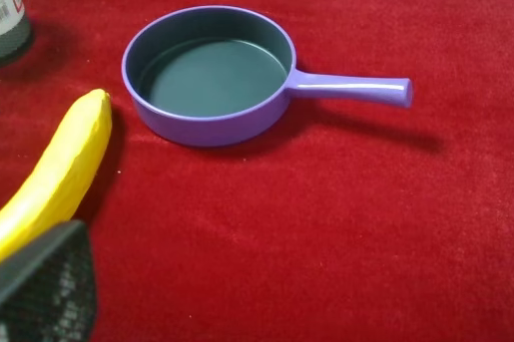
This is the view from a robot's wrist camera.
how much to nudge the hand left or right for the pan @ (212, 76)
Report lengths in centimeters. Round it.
7 cm to the left, roughly.
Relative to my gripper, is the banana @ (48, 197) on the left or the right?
From what I can see, left.
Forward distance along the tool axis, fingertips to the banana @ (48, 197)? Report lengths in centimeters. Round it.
I'd say 26 cm.
